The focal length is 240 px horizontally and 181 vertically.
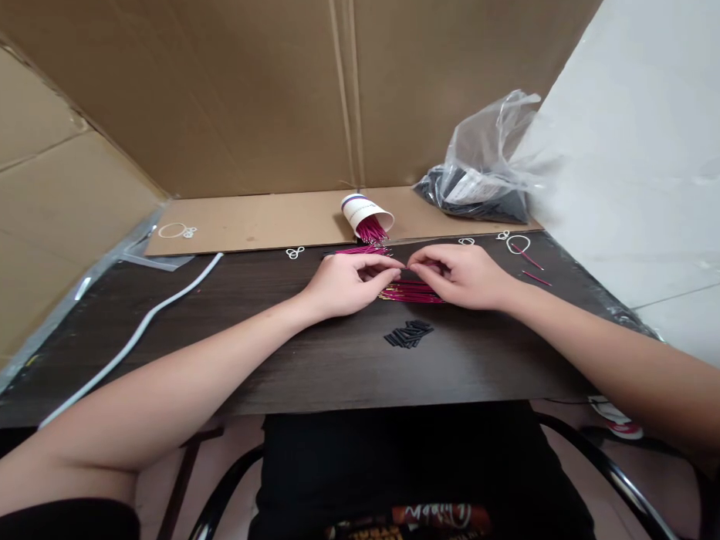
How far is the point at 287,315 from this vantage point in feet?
0.889

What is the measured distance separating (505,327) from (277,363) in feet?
0.992

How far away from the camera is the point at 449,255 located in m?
0.274

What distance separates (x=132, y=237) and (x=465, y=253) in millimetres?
590

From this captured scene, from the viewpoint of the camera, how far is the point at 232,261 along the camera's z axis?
43.6 cm

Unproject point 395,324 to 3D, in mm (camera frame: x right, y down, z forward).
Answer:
(48, 97, 327)

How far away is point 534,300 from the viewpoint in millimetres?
256

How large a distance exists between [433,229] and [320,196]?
256 mm

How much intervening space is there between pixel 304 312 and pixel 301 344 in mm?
83

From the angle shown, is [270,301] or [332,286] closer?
[332,286]

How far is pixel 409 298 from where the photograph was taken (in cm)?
35.2

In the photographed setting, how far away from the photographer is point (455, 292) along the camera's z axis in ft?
0.904

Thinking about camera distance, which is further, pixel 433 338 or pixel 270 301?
pixel 270 301

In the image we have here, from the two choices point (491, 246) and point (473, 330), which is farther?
point (491, 246)

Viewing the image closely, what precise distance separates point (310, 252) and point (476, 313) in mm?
295

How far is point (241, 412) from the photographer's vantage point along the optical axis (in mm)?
280

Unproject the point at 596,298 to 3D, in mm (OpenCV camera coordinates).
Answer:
(353, 55, 343)

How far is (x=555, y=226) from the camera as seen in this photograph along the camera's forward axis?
0.407 m

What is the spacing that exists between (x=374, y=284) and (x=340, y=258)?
58 millimetres

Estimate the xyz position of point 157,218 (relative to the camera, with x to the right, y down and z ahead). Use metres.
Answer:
(-0.401, -0.135, 0.516)

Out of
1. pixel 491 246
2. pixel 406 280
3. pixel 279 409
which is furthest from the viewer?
pixel 491 246

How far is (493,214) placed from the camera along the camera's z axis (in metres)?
0.430

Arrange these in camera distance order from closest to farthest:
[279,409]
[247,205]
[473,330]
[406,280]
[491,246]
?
[279,409] < [473,330] < [406,280] < [491,246] < [247,205]
